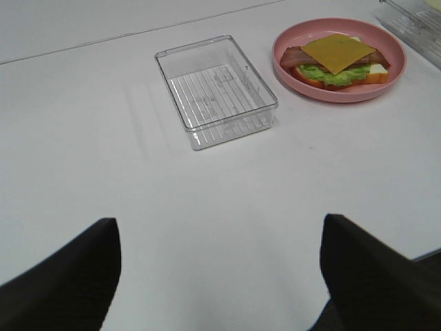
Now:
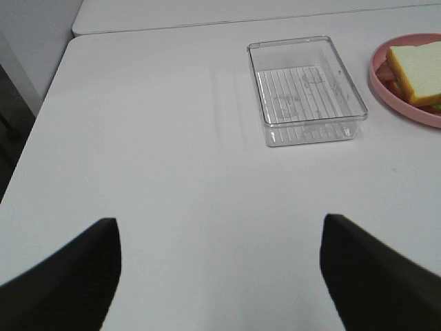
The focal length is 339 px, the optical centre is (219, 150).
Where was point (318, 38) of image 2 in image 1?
[220, 38]
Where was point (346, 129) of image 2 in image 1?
[263, 119]
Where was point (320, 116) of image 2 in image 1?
[237, 111]
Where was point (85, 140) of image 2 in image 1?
out of view
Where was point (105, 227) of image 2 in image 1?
on the gripper
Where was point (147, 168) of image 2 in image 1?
[72, 200]
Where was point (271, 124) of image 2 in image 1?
[193, 128]
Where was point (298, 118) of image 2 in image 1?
[217, 117]
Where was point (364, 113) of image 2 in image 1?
[275, 101]
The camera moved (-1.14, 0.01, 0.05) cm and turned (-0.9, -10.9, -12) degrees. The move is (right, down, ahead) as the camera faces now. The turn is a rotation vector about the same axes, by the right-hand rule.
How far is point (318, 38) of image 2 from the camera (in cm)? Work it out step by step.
In image 1: (220, 38)
Lens distortion: small
With the camera's turn undone = (220, 38) rotated by (0.9, 10.9, 12) degrees = (310, 39)
Disparity in x = 310 - 318 = -8 px, too small to triangulate
Estimated depth ~ 54.9 cm
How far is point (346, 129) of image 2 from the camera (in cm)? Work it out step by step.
In image 1: (263, 119)
Lens distortion: small
With the camera's turn undone = (263, 119) rotated by (0.9, 10.9, 12) degrees = (337, 129)
Disparity in x = 337 - 346 = -9 px, too small to triangulate
Estimated depth ~ 45.4 cm
